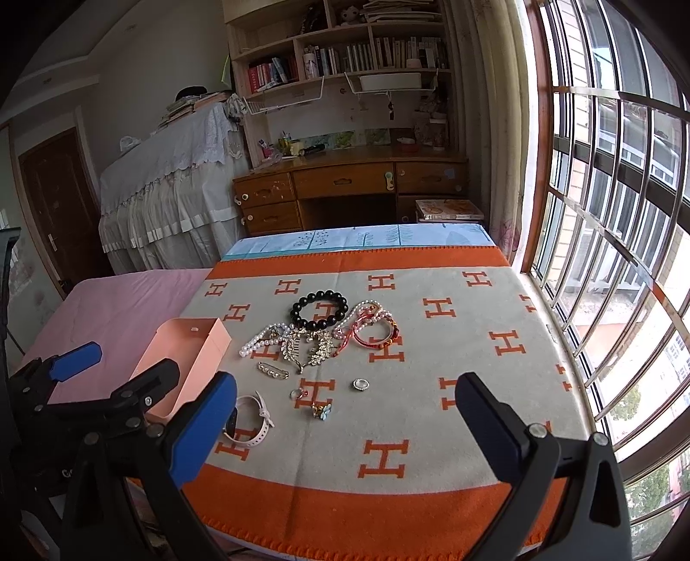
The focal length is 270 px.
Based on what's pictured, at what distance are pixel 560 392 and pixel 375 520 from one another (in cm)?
26.6

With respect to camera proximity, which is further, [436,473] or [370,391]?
[370,391]

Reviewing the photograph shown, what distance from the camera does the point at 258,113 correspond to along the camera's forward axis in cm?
116.5

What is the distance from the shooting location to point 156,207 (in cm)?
126.8

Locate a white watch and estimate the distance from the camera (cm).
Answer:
(250, 425), 27.8 cm

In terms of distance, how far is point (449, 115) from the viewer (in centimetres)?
111.8

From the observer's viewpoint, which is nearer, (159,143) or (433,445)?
(433,445)

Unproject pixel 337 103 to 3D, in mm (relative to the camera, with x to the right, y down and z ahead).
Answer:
(-56, -1204, 1319)

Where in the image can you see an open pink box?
(190, 358)

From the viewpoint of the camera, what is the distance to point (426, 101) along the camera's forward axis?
1.159 m

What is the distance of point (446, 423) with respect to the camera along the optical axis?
24.9 cm

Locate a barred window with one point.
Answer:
(613, 216)

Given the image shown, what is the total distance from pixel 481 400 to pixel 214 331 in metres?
0.366

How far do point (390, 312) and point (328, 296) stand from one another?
108 mm

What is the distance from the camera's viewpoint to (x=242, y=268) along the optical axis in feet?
1.877

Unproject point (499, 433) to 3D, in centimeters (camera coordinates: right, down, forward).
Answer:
(5.0, 4.4, 6.7)

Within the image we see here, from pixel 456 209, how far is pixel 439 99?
807 millimetres

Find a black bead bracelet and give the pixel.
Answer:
(319, 310)

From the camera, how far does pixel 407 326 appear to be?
371mm

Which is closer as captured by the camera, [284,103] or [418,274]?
[418,274]

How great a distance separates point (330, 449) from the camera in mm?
248
